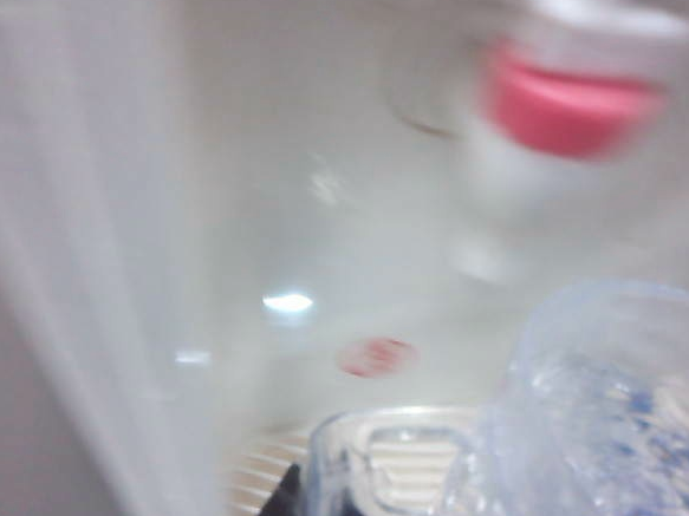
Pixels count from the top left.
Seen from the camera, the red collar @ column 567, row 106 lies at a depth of 76 millimeters.
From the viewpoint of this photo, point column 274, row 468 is 228 millimeters away.
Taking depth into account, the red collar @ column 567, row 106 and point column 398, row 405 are 186 millimeters apart.
